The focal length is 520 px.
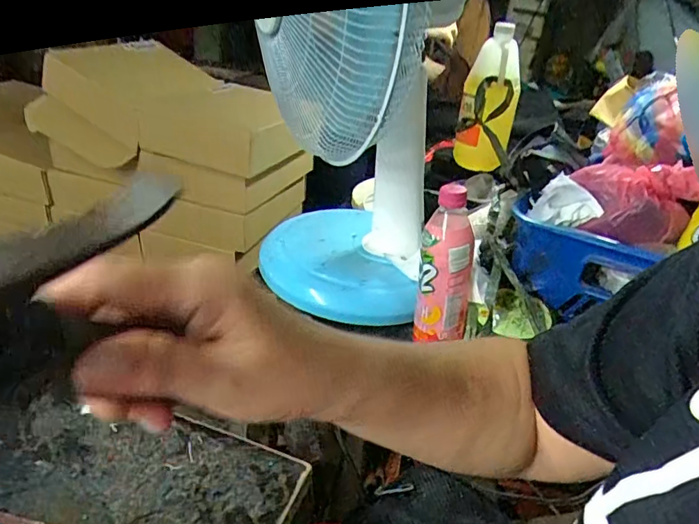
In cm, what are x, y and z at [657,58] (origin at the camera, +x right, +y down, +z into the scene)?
(91.4, -60.3, 154.1)

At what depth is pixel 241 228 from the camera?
960 mm

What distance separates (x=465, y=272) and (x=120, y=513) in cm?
41.1

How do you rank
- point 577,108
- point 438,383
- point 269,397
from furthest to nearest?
point 577,108 → point 438,383 → point 269,397

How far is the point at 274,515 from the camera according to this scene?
337 mm

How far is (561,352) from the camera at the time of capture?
0.318 metres

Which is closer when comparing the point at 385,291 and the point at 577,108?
the point at 385,291

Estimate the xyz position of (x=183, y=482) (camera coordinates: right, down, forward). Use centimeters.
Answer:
(-11.2, 15.0, 35.2)

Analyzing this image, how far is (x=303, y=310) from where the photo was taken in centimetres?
68.7

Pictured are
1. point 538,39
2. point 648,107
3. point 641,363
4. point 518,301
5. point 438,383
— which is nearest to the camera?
point 641,363

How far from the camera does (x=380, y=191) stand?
0.729 meters

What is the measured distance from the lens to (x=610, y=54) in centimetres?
152.2

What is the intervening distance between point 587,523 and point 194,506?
238mm

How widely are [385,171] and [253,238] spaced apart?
15.94 inches

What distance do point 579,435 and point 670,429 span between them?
84 millimetres

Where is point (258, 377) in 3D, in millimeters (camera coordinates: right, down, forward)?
(-35, 44, 200)

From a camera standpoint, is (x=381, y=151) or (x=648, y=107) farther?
(x=648, y=107)

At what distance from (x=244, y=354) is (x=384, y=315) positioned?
0.481 meters

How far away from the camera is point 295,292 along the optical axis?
2.253 feet

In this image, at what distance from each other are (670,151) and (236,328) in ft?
2.478

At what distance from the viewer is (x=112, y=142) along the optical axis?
930 millimetres

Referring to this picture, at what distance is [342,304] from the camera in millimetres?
677

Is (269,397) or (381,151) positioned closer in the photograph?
(269,397)
